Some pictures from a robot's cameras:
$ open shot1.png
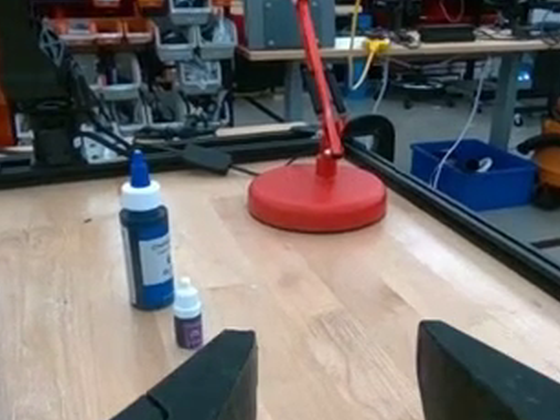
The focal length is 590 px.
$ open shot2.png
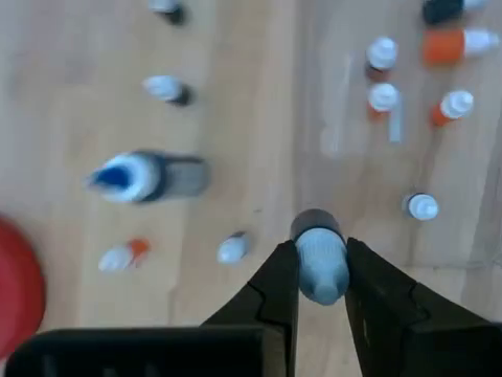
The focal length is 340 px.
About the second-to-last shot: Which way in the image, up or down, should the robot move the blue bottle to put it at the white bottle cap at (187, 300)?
down
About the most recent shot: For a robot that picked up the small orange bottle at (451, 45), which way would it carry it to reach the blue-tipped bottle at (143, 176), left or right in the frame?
left
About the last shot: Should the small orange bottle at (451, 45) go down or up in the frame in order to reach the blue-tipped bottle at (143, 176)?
down
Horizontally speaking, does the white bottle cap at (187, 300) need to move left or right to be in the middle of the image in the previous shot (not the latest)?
right
